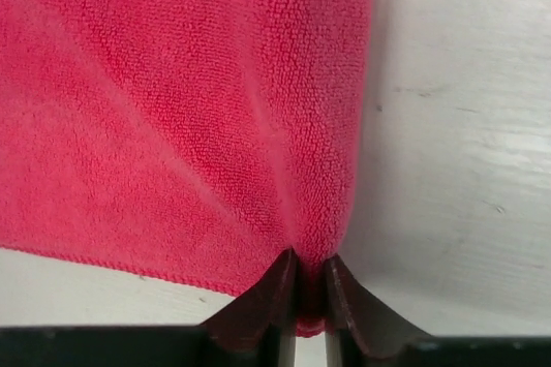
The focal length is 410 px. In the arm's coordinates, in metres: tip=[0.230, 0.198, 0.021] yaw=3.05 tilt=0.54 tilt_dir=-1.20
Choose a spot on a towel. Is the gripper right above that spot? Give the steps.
Towel: pixel (167, 101)
Where the gripper would land: (309, 260)
Offset right in the picture ≈ -0.049 m
Offset up in the picture ≈ 0.056 m
Picture right, in the arm's axes = (cos(yaw), sin(yaw)) = (cos(3.05), sin(3.05)) = (-0.996, 0.091)
Picture up, in the arm's axes = (-sin(yaw), cos(yaw)) = (-0.091, -0.996)
Move = offset right · picture right + offset up · picture up = -0.049 · (-0.996, 0.091) + 0.056 · (-0.091, -0.996) = (0.044, -0.060) m
Goal = tip + move = (0.230, 0.198) + (0.044, -0.060) = (0.274, 0.138) m
Length of the move = √(0.044² + (-0.060)²) = 0.074 m
Lined up (within 0.02 m)? 0.074 ≥ 0.02, so no
